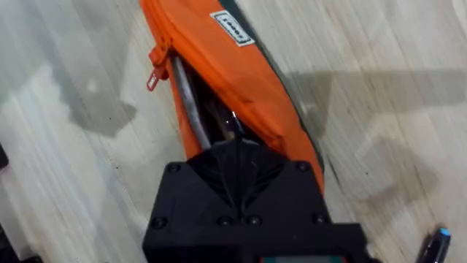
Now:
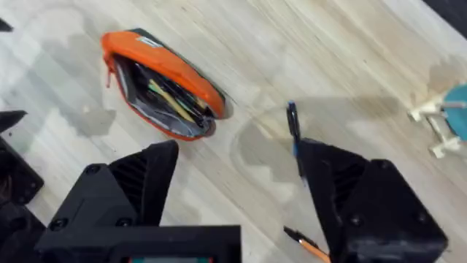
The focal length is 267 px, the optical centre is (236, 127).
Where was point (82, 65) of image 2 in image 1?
[107, 15]
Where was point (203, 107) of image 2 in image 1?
hidden
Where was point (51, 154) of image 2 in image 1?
[27, 130]
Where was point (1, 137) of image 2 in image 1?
out of view
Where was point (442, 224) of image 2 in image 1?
out of view
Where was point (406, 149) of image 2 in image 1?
out of view
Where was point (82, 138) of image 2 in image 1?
[74, 126]
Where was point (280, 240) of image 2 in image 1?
out of view
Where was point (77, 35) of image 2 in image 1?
out of view
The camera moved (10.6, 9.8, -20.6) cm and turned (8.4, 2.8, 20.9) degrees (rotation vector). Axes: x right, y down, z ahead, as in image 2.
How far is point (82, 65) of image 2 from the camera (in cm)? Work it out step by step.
Match in image 1: (107, 15)
Lens distortion: small
Corrected for the turn = (107, 15) rotated by (-8.4, -2.8, -20.9) degrees = (71, 110)
Shift in y = 110 - 65 = 45 px
Pixels from centre = 110 - 127 = -17 px
Depth = (focal length * move down - pixels from centre * move ahead) / shift = (267 * 9.8 - (-17) * (-20.6)) / 45 = (2616.6 - 350.2) / 45 = 2266.4 / 45 = 50.4 cm
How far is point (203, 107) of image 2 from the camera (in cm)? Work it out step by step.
Match in image 1: hidden, so can't triangulate
Estimated depth ≈ 44.5 cm
